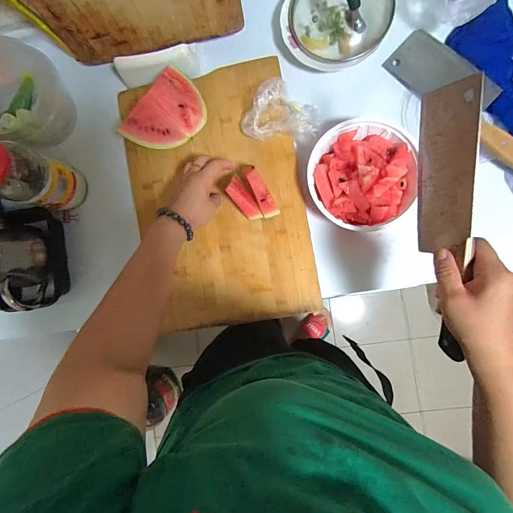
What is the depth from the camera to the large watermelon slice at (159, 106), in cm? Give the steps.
Edge pixels: (191, 80), (139, 145)
Physical span across the line of sight ≈ 13.6 cm
Span in pixels = √((191 - 139)² + (145 - 80)²) = 83 px
Focal length ≈ 310 px
Depth = focal length · physical span / span in pixels = 310 · 13.6 / 83 = 50.8 cm
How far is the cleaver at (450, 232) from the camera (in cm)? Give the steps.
Edge pixels: (463, 77), (447, 355)
Physical span across the line of sight ≈ 30.6 cm
Span in pixels = √((463 - 447)² + (355 - 77)²) = 278 px
Depth = focal length · physical span / span in pixels = 310 · 30.6 / 278 = 34.1 cm
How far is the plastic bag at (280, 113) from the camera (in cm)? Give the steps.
Edge pixels: (241, 118), (319, 119)
Physical span across the line of sight ≈ 13.0 cm
Span in pixels = √((319 - 241)² + (119 - 118)²) = 78 px
Depth = focal length · physical span / span in pixels = 310 · 13.0 / 78 = 51.7 cm
